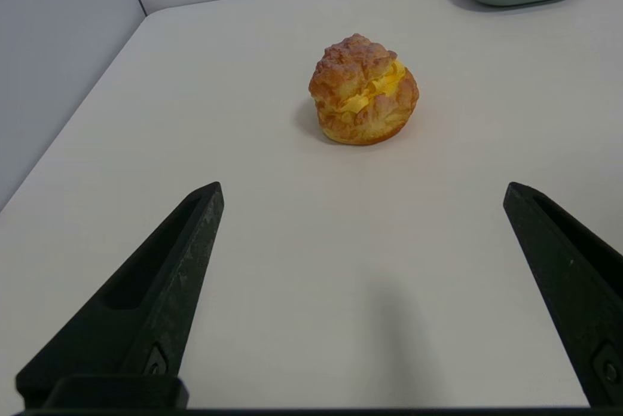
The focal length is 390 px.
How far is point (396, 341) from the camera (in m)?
0.175
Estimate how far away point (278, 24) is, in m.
0.458
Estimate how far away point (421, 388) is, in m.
0.159
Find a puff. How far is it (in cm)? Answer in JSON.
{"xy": [365, 93], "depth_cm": 25.7}
